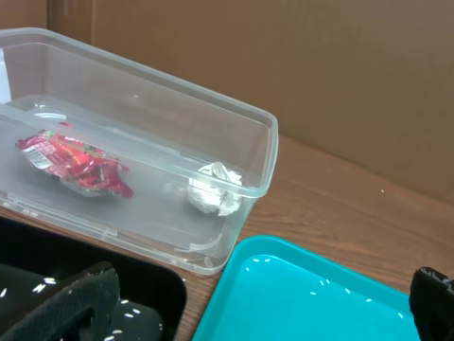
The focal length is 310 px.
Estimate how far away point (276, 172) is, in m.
0.49
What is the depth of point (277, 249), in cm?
33.9
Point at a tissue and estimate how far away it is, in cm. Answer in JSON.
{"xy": [216, 186], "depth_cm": 23.8}
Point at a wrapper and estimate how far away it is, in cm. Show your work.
Location: (77, 164)
Opposite edges: (28, 138), (133, 194)
Apparent size = sqrt((133 - 28)**2 + (194 - 138)**2) = 119 px
Real size ~ 9.2 cm
Distance = focal length * real size / apparent size = 310 * 9.2 / 119 = 24.0 cm
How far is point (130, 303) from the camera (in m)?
0.24
